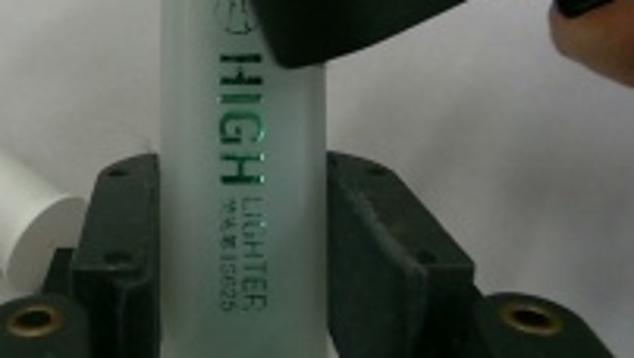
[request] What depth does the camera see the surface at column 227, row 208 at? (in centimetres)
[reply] The depth is 8.3 cm.
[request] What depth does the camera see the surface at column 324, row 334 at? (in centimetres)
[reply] The depth is 9.0 cm.
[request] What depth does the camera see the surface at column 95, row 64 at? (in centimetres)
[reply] The depth is 21.6 cm.
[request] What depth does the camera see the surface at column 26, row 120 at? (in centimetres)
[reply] The depth is 19.6 cm.
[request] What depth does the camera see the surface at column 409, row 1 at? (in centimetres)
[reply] The depth is 8.4 cm.
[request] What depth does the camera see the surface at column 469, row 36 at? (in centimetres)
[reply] The depth is 26.1 cm.
